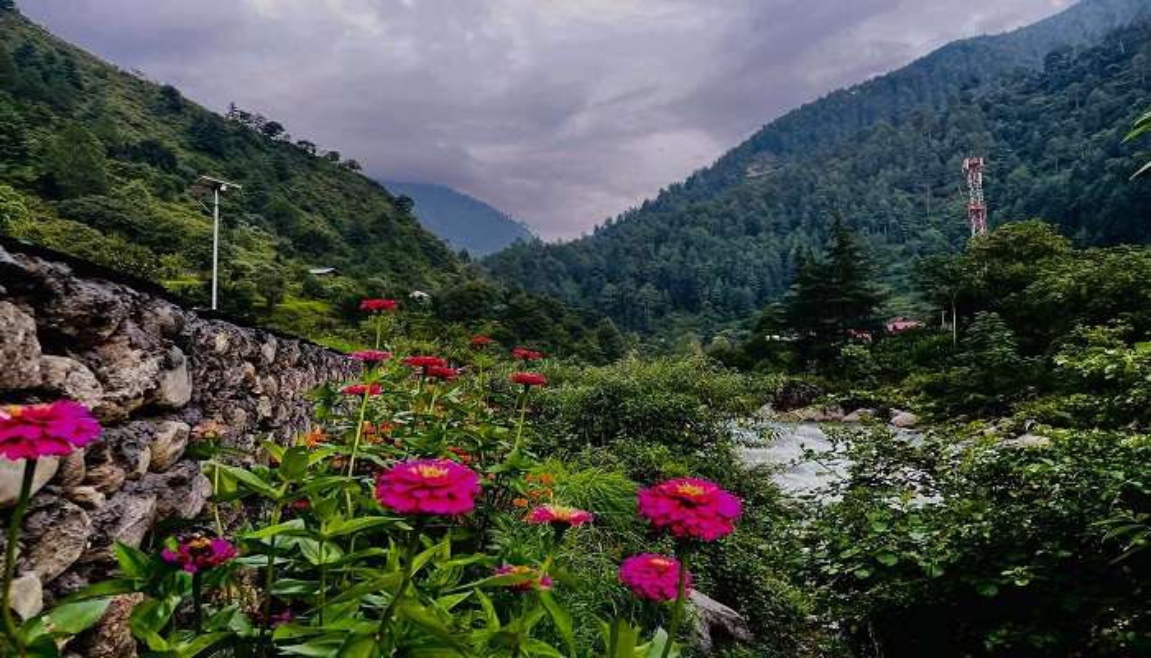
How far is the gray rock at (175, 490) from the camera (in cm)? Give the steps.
Edge pixels: (130, 491), (210, 491)
True span ≈ 27.5 cm
Span in pixels = 210 - 130 = 80 px
Focal length ≈ 660 px
Distance = focal length × true span / span in pixels = 660 × 27.5 / 80 = 226.9 cm
